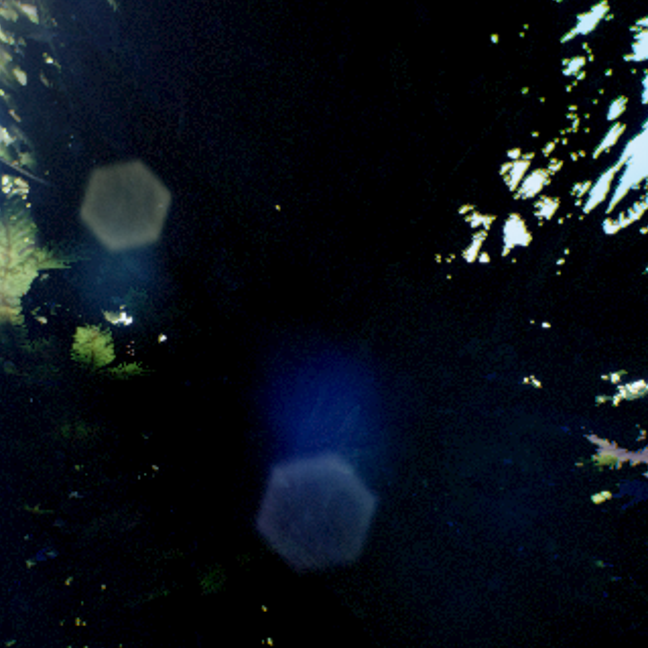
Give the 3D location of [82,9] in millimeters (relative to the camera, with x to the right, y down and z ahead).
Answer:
(-1090, -1416, 2802)

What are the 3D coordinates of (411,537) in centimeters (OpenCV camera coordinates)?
(30, 78, 246)

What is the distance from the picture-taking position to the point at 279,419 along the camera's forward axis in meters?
2.67

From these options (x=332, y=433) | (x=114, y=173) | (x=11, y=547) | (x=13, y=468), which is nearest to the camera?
(x=13, y=468)

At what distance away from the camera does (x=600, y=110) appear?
169 centimetres

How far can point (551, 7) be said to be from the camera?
5.49 feet

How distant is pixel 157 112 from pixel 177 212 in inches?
16.5

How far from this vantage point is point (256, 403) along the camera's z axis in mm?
2606

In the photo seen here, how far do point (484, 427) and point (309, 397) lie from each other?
0.52 meters

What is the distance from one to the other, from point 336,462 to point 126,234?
1.89 m

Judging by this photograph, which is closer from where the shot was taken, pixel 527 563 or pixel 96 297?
pixel 527 563

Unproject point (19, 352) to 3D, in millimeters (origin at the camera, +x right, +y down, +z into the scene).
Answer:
(-884, 83, 1759)

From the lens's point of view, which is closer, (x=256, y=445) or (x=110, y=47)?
(x=256, y=445)

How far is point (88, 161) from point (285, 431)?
157 cm

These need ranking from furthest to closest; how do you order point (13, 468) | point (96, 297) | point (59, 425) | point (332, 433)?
point (96, 297) → point (332, 433) → point (13, 468) → point (59, 425)

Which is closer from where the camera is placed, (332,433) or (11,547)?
(11,547)

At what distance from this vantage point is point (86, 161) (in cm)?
294

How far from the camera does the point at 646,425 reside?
229 centimetres

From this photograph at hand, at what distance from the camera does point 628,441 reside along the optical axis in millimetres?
2301

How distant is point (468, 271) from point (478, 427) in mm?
498

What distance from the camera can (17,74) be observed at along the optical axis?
3.41m

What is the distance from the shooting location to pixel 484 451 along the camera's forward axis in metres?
2.16

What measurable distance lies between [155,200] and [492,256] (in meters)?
1.55
